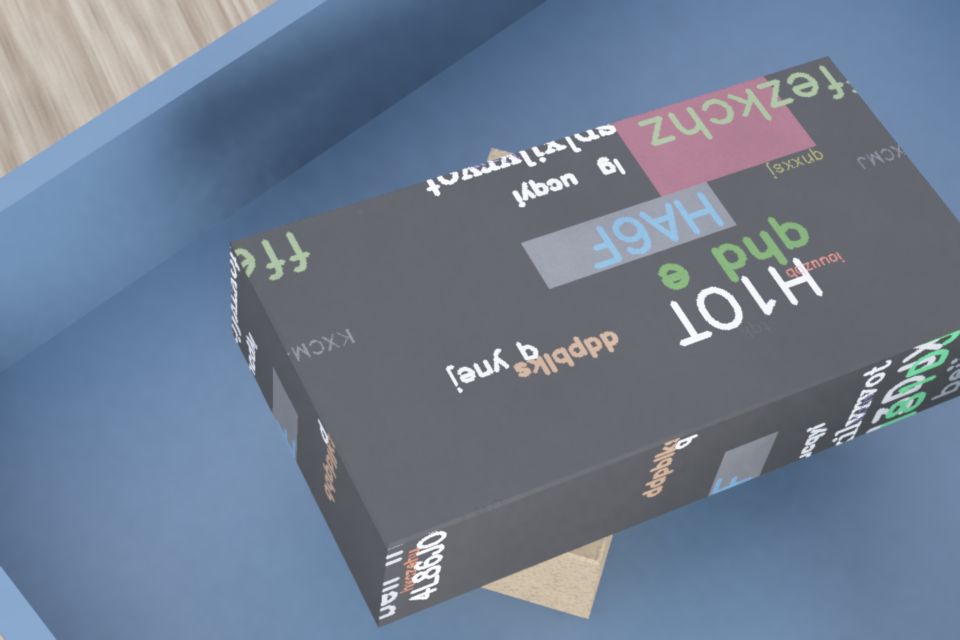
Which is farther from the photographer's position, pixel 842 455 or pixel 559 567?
pixel 842 455

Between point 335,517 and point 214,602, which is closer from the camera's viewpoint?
point 335,517

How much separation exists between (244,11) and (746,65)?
168 millimetres

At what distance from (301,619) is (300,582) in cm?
1.1

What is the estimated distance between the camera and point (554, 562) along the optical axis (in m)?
0.469

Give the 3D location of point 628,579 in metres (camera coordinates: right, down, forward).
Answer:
(0.042, 0.073, 0.506)

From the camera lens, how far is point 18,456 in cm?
52.2

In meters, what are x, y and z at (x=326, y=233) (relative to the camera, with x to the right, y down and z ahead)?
(-0.038, -0.021, 0.442)

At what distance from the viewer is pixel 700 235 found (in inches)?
17.84

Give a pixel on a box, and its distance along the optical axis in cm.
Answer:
(599, 329), 43.3 cm

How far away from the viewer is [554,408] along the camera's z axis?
0.418 meters

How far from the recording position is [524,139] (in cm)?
57.5

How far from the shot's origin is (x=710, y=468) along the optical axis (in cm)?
44.0

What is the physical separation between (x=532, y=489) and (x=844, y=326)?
9.3cm

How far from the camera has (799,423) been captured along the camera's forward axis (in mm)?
444

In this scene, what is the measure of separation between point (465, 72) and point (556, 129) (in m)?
0.037

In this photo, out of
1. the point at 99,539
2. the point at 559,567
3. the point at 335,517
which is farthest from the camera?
the point at 99,539

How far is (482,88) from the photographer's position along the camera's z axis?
0.584 m
